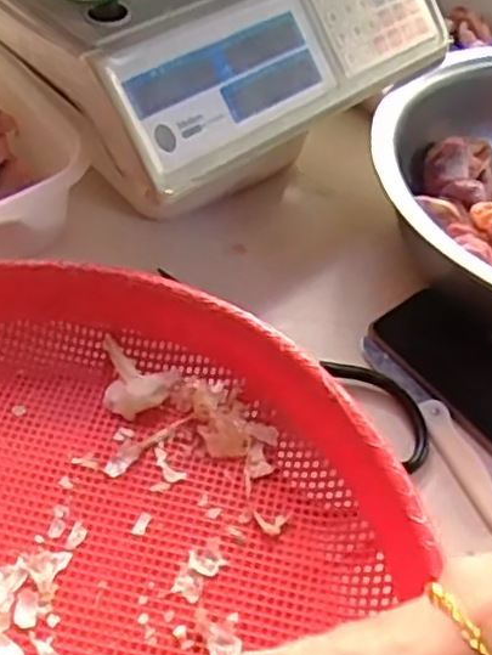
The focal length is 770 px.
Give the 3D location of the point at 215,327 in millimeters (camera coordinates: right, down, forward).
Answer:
(-21, 0, 534)

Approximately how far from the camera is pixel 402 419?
0.57 metres

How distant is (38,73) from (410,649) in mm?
484

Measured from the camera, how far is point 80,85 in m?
0.54

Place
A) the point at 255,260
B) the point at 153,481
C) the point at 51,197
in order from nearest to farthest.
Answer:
the point at 153,481
the point at 51,197
the point at 255,260

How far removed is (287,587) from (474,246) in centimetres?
30.0

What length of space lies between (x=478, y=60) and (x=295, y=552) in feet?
1.55

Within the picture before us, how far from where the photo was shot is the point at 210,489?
20.25 inches

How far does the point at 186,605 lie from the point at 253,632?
4.2 cm

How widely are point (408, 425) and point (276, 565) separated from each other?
5.76 inches

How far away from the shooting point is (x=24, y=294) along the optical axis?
56.0 centimetres

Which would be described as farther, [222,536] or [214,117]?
[214,117]

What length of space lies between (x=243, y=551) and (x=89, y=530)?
3.84 inches

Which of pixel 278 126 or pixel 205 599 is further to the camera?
pixel 278 126

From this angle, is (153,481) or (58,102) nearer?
(153,481)

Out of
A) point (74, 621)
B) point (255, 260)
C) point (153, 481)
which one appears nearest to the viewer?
point (74, 621)

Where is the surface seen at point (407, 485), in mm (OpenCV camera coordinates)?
(94, 91, 454)

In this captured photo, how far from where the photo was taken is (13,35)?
59.4 cm

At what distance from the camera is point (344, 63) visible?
0.62m

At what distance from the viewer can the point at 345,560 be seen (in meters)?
0.49

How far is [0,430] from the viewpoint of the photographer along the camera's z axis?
0.54 meters

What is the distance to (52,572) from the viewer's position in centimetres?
47.8

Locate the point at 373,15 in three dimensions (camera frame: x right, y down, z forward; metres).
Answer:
(0.108, -0.265, 0.630)
